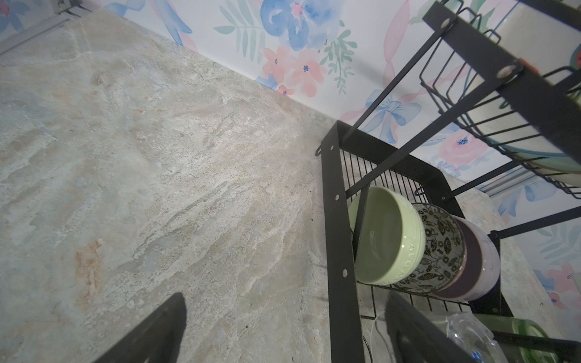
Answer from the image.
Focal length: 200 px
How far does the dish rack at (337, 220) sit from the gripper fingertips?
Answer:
18.4 cm
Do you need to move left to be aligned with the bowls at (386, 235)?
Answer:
no
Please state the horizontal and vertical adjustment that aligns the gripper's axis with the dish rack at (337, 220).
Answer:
right: 7.0 cm and down: 6.8 cm
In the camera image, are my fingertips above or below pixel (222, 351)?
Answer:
above
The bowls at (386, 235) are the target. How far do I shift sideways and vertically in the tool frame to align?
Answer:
right: 12.1 cm and down: 6.8 cm
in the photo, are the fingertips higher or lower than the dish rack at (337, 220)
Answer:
lower
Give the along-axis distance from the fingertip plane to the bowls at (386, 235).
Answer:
12.7 cm
